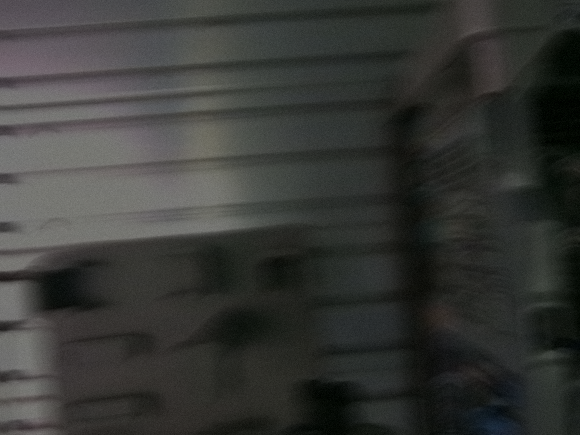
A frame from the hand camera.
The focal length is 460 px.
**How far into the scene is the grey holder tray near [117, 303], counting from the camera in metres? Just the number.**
0.359

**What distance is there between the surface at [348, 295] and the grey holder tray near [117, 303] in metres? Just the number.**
0.183

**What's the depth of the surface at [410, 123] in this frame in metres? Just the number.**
0.354

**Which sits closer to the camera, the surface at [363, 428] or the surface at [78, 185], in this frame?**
surface at [363, 428]

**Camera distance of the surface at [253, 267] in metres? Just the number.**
0.361

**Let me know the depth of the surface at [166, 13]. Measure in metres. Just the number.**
0.380

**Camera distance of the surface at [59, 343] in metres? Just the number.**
0.356

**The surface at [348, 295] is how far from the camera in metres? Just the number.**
0.367

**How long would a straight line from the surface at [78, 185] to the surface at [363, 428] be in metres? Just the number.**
0.330

